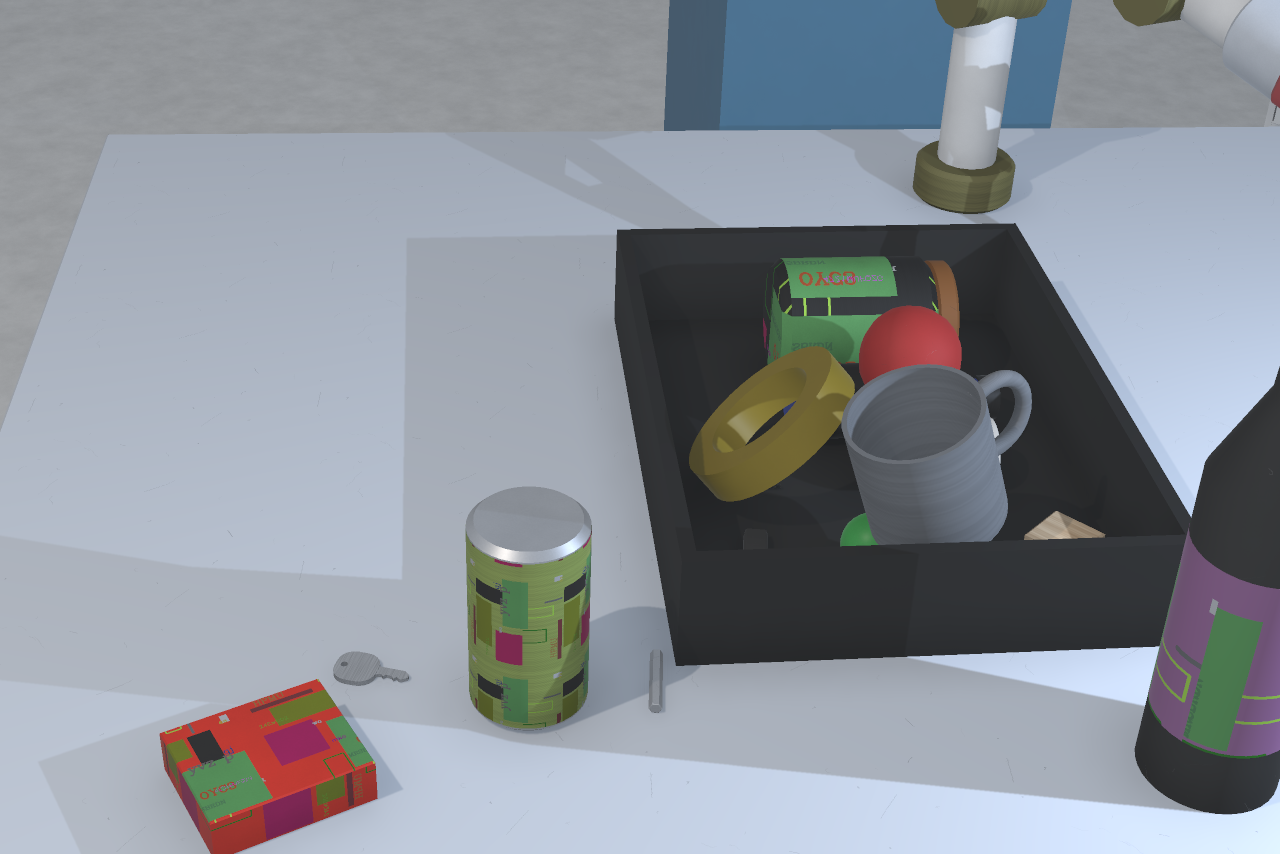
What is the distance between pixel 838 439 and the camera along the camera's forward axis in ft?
4.07

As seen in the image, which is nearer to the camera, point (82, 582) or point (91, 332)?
point (82, 582)

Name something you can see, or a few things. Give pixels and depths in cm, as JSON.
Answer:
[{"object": "can", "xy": [528, 607], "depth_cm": 94.2}]

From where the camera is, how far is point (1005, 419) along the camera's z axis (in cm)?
127.0

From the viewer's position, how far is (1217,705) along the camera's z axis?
0.92 m

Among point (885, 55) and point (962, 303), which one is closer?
point (962, 303)

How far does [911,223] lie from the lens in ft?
5.01

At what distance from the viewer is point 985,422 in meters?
1.02

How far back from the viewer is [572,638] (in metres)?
0.97

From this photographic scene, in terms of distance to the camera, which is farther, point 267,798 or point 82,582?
point 82,582

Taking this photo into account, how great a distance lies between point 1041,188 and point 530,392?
0.56 meters

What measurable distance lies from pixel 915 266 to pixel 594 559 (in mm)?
326

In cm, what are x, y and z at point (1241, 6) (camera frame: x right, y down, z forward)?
(38.3, -26.8, 116.0)

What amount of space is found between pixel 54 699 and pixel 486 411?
0.37 metres

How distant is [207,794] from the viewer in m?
0.91

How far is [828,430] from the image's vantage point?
3.650 feet

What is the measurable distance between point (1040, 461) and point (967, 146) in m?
0.40

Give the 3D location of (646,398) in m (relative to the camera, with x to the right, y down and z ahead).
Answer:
(0.004, -0.018, 1.163)
